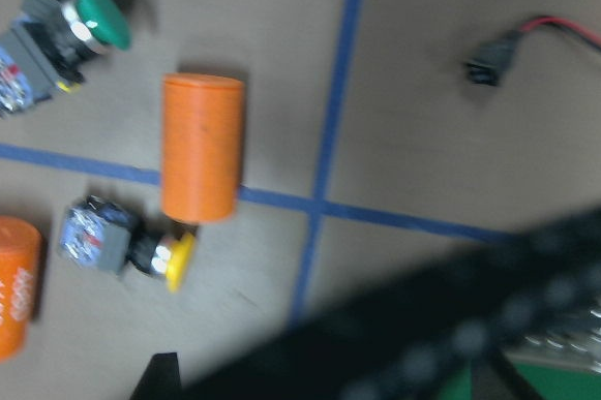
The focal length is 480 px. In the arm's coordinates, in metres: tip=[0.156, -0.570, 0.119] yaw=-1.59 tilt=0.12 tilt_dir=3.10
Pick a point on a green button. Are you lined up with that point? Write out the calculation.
Green button: pixel (98, 11)
Spot straight below the gripper: (305, 220)
Gap right in the picture ≈ -0.105 m
Gap up in the picture ≈ 0.127 m
Picture right, in the arm's axes = (cos(yaw), sin(yaw)) = (cos(-1.59), sin(-1.59)) = (-0.019, -1.000)
Picture up, in the arm's axes = (-sin(yaw), cos(yaw)) = (1.000, -0.019)
Move = gap right × picture right + gap up × picture up = -0.105 × (-0.019, -1.000) + 0.127 × (1.000, -0.019) = (0.129, 0.103) m
Goal = tip + move = (0.156, -0.570) + (0.129, 0.103) = (0.285, -0.467) m
Distance to move = √(0.129² + 0.103²) = 0.165 m
Lined up (within 0.02 m)? 0.165 ≥ 0.02, so no
